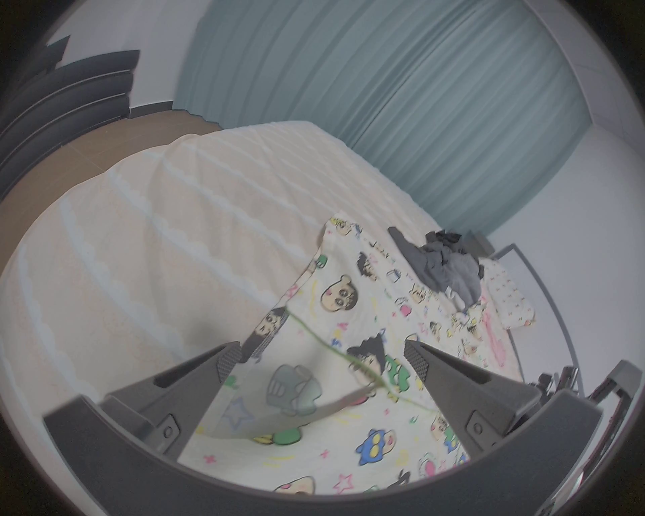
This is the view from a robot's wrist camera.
Q: Could you check if the point at [229, 139] is closer to the camera than 0.6 m?
A: yep
Q: Could you check if the point at [229, 156] is closer to the camera than 0.4 m?
A: yep
Q: Could you check if the point at [476, 276] is closer to the camera than 0.2 m?
A: nope
Q: Could you check if the point at [387, 339] is closer to the camera than 0.12 m?
A: nope
Q: Could you check if the point at [224, 199] is closer to the camera than 0.43 m?
A: yep
